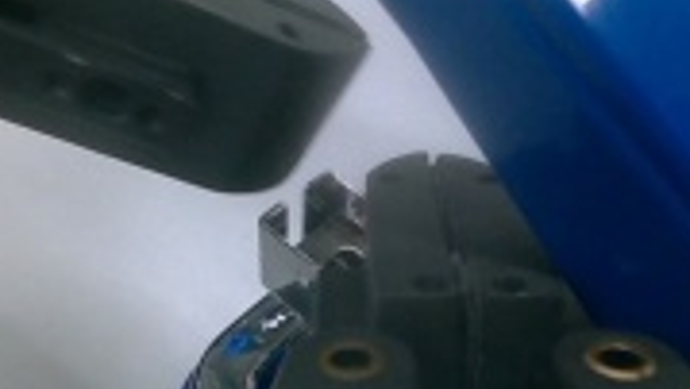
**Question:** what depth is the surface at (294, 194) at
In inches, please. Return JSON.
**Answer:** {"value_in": 7.0}

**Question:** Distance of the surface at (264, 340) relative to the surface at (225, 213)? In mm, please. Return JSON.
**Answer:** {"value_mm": 47}

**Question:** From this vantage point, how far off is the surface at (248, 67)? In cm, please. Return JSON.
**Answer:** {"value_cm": 9.3}

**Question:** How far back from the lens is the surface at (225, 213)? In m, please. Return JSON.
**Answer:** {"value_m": 0.173}

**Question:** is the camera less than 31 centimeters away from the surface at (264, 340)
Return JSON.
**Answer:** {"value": true}

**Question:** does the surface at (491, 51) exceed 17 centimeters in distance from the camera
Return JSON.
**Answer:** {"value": false}

